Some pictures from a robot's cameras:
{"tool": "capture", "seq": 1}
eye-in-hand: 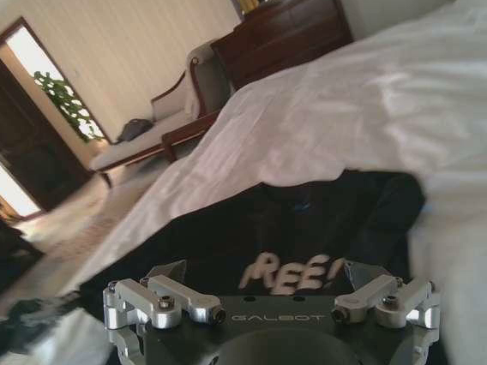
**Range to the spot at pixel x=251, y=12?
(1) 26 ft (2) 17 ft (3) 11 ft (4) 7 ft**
(3) 11 ft

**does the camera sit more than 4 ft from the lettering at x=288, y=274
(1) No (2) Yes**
(1) No

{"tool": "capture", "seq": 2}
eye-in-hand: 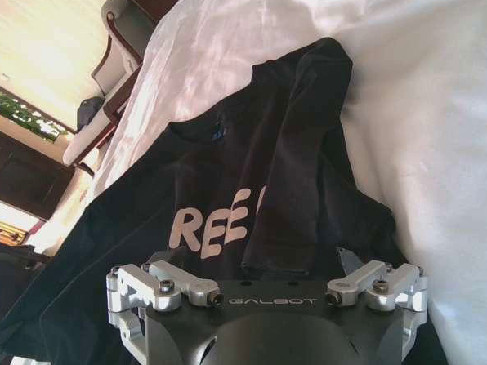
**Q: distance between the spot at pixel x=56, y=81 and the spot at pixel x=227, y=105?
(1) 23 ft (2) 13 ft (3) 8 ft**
(2) 13 ft

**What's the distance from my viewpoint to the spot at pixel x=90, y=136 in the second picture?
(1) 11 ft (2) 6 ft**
(1) 11 ft

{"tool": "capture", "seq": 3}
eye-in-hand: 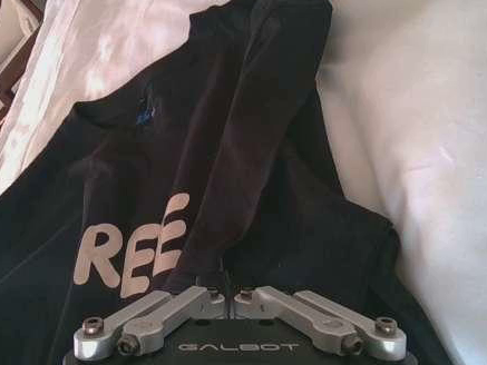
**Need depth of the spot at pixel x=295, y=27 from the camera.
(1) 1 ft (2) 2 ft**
(1) 1 ft

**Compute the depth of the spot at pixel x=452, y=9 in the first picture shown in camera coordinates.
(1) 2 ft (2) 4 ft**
(2) 4 ft

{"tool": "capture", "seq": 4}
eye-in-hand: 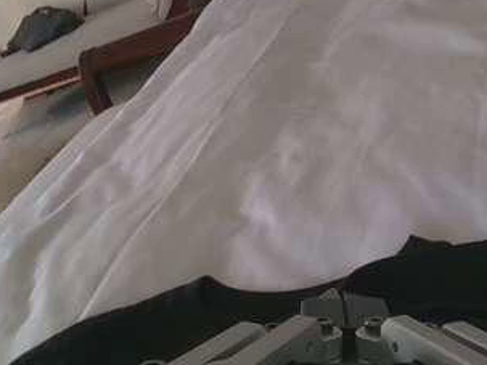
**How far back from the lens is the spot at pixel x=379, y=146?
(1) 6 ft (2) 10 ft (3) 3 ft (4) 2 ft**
(4) 2 ft

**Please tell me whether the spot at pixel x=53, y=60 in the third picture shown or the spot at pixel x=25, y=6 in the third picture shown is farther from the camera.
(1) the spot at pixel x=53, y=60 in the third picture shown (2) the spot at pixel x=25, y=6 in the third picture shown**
(2) the spot at pixel x=25, y=6 in the third picture shown

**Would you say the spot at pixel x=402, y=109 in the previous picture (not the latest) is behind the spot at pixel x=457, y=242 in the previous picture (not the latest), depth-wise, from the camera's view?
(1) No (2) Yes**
(2) Yes

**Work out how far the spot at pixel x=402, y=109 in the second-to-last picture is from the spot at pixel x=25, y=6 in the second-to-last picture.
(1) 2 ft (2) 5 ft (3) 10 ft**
(3) 10 ft

